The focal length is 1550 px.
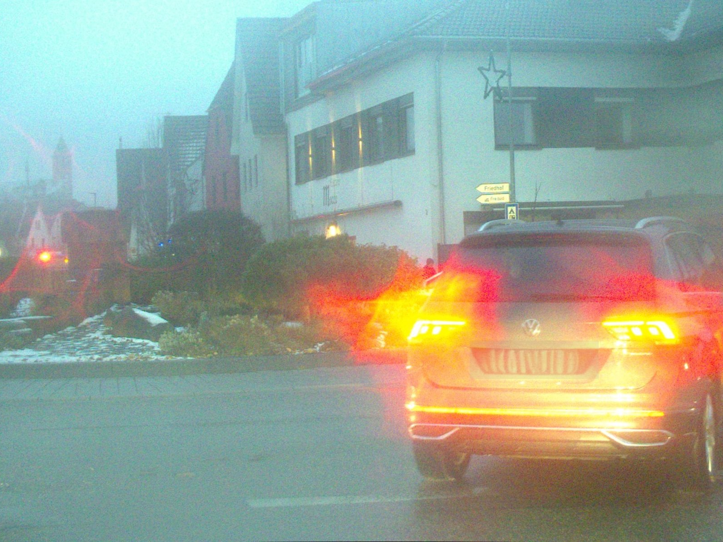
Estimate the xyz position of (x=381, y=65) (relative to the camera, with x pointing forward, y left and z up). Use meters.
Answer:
(45.26, -0.58, 5.99)

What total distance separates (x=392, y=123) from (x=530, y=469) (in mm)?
39421

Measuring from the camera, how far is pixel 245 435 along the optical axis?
12119mm

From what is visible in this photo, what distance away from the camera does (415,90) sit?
144 feet

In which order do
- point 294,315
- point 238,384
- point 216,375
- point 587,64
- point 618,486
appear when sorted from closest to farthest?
point 618,486 → point 238,384 → point 216,375 → point 294,315 → point 587,64

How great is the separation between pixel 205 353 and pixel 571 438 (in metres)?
9.88

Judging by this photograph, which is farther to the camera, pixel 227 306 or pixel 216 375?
pixel 227 306

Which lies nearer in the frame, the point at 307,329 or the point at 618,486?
the point at 618,486

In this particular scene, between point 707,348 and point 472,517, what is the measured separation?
1598 mm

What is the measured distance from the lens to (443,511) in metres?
8.68

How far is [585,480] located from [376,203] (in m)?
39.4

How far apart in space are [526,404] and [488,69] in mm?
34568

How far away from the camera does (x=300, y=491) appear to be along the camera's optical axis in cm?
943

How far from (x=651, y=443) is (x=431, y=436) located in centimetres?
124

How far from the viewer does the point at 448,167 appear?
138ft

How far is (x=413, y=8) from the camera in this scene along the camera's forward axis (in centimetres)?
5186

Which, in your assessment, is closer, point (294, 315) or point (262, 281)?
point (262, 281)

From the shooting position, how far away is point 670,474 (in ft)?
27.6

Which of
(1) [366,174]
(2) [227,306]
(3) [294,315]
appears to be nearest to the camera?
(2) [227,306]

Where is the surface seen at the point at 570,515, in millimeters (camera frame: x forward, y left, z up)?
(8519, -1150, -1337)

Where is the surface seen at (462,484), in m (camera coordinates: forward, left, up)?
(8.74, -0.57, -1.20)

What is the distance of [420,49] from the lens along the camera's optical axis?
42392 millimetres

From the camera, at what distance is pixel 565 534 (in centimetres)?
822
